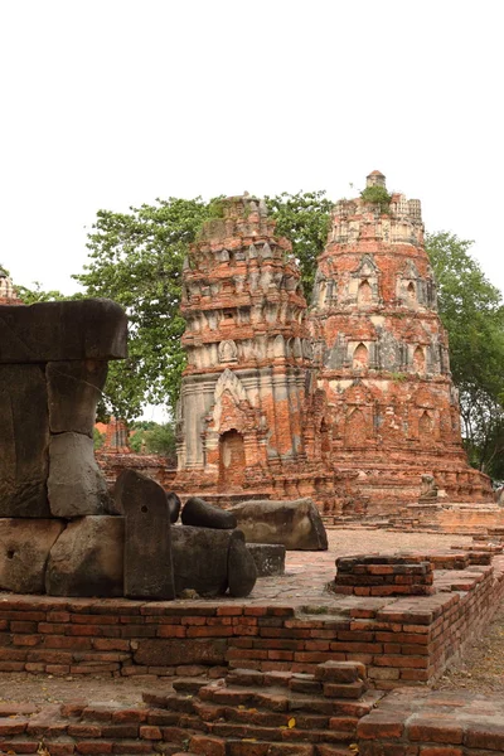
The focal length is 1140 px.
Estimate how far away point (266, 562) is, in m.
9.547
